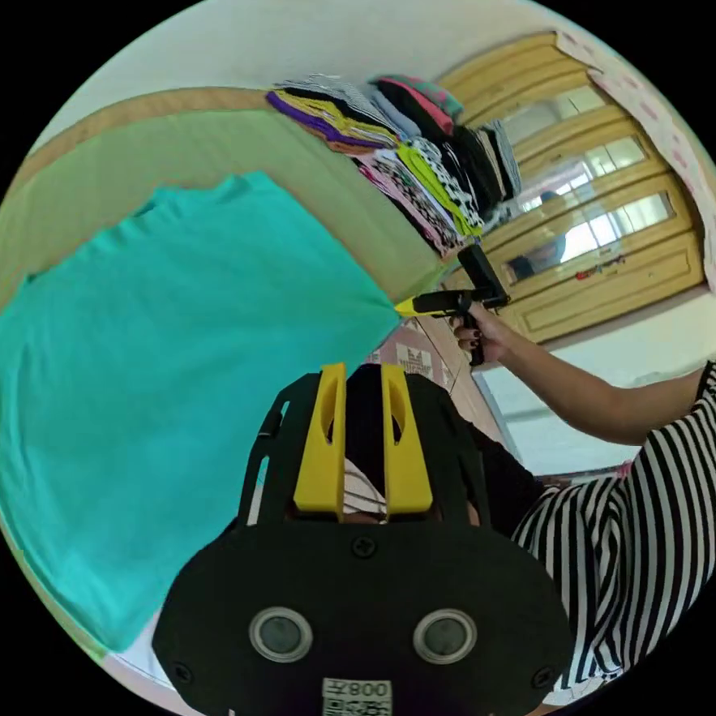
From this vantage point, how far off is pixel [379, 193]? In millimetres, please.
622 mm.

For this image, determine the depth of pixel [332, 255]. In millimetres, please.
353 mm.

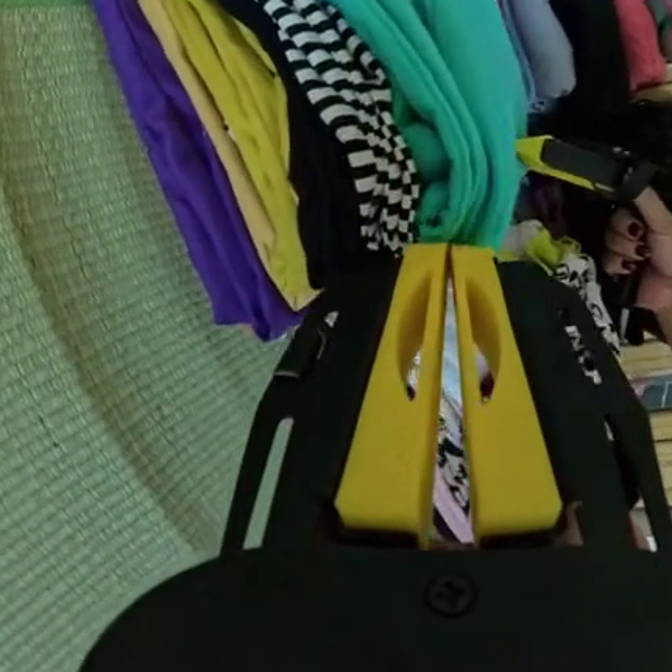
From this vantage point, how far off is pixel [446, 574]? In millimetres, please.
53 mm.

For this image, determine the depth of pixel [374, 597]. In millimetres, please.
53 mm.

